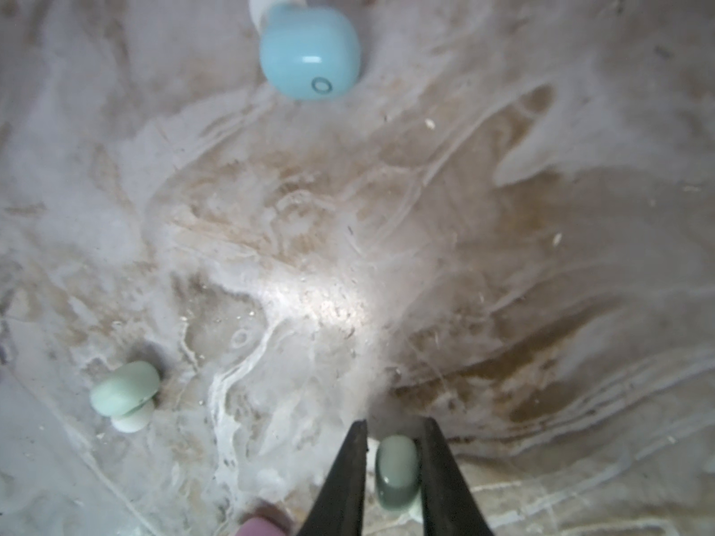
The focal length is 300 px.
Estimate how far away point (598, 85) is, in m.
0.063
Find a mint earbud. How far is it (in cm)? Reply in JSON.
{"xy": [396, 469], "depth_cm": 8.8}
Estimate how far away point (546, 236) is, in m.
0.073
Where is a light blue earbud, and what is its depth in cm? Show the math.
Pixel: (311, 49)
Endpoints: (260, 50), (360, 56)
Size in the image = √((360 − 260)² + (56 − 50)²) = 100 px
True size ≈ 2.1 cm
Distance = focal length × true size ÷ size in the image = 300 × 2.1 ÷ 100 = 6.3 cm
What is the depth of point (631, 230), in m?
0.069
